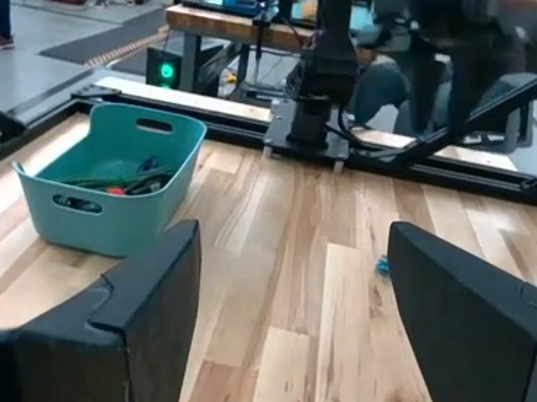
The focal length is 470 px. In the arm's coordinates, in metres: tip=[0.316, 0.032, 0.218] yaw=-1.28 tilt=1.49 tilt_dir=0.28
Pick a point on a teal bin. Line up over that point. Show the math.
Teal bin: at (111, 224)
Spot straight below the gripper: below the picture
Error right in the picture ≈ -0.125 m
Error up in the picture ≈ 0.270 m
Picture right, in the arm's axes = (cos(yaw), sin(yaw)) = (cos(-1.28), sin(-1.28)) = (0.287, -0.958)
Picture up, in the arm's axes = (-sin(yaw), cos(yaw)) = (0.958, 0.287)
Move = error right × picture right + error up × picture up = -0.125 × (0.287, -0.958) + 0.270 × (0.958, 0.287) = (0.223, 0.197) m
Goal = tip + move = (0.316, 0.032) + (0.223, 0.197) = (0.539, 0.229) m
Distance to move = √(0.223² + 0.197²) = 0.298 m
Lined up before moving (within 0.02 m)? 0.298 ≥ 0.02, so no
